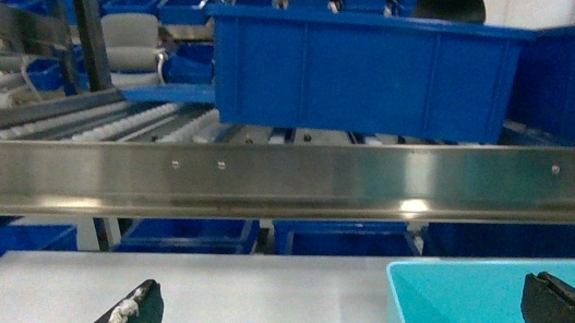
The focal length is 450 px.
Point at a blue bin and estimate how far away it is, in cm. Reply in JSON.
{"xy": [297, 238], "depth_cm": 126.6}
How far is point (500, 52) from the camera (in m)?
0.64
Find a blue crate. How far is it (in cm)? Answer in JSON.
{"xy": [336, 58], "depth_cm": 64.6}
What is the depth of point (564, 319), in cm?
9.0
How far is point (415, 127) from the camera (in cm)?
68.1
